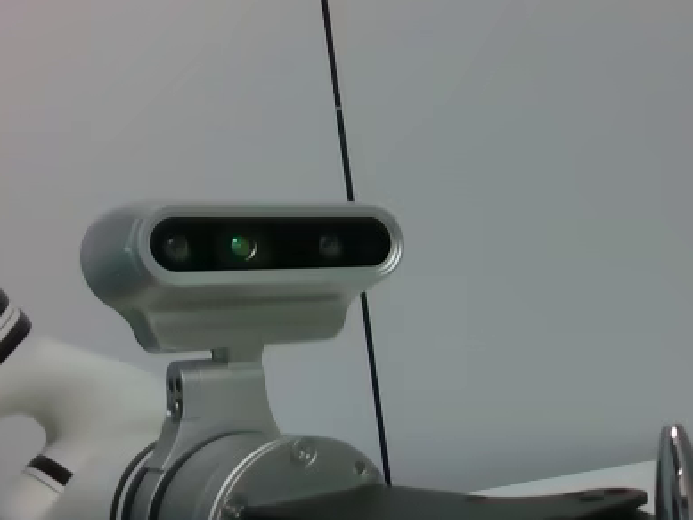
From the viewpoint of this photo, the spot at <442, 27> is 0.761 meters away.
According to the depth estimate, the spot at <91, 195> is 0.770 meters from the camera.
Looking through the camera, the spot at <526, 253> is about 0.781 meters away.
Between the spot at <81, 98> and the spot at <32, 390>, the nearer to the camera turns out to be the spot at <32, 390>.
